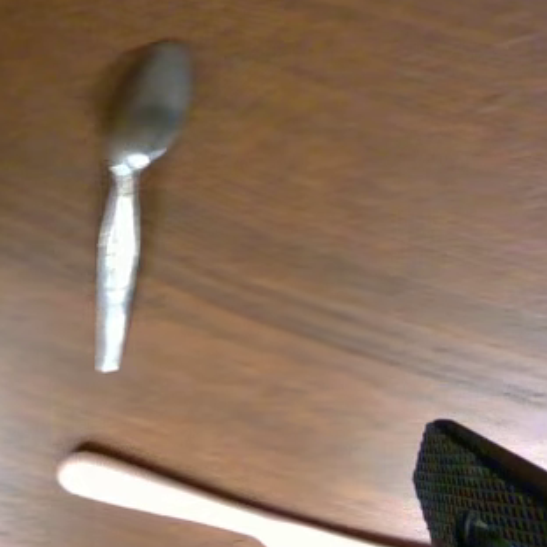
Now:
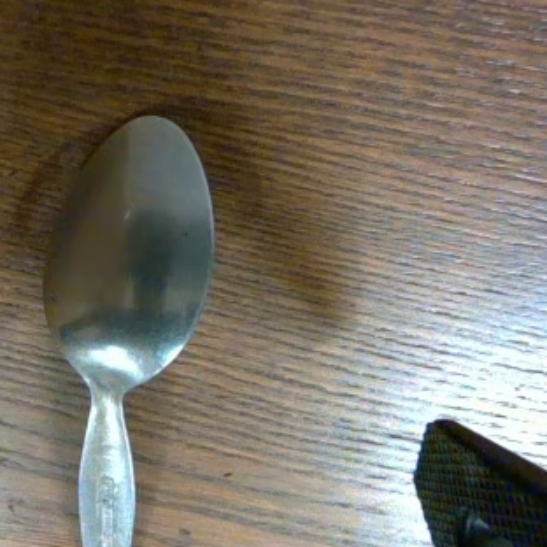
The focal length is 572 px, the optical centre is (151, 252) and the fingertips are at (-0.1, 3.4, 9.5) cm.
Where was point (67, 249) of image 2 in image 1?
[117, 109]
